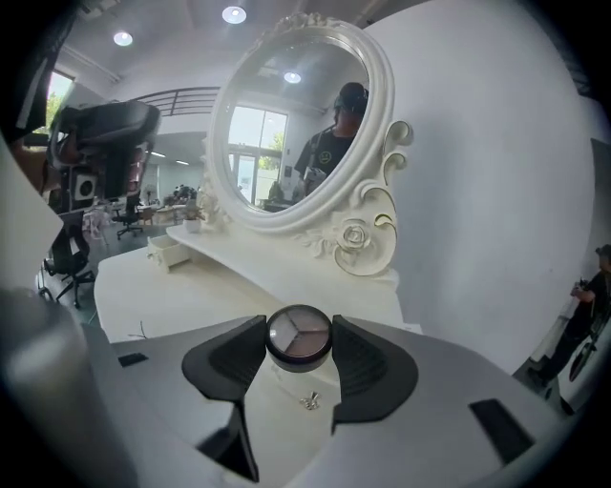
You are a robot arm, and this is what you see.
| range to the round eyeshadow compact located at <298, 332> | 9 centimetres |
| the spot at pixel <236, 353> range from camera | 7 centimetres |
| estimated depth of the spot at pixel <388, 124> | 18 centimetres |
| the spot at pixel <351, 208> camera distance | 26 centimetres |
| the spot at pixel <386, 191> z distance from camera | 22 centimetres |
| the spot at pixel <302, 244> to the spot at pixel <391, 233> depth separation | 9 centimetres |
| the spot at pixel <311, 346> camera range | 9 centimetres |
